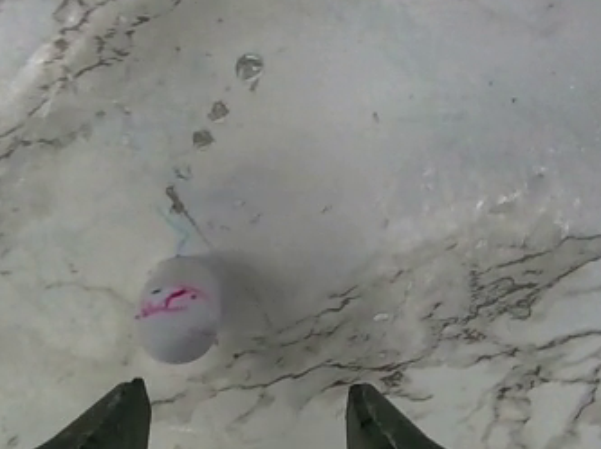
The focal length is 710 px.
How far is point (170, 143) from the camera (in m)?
0.17
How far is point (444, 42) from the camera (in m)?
0.16
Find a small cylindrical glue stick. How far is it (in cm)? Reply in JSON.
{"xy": [181, 309], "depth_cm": 15.9}
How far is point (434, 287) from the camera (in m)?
0.18
